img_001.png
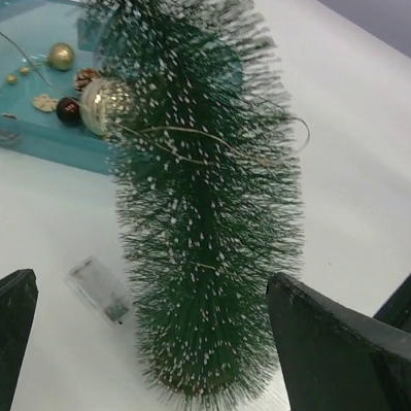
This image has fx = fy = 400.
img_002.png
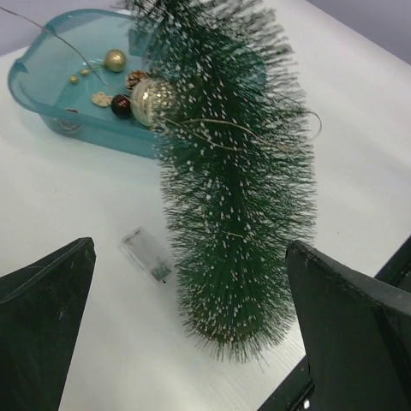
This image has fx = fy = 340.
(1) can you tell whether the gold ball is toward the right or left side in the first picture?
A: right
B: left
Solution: B
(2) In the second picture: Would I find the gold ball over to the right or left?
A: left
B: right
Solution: A
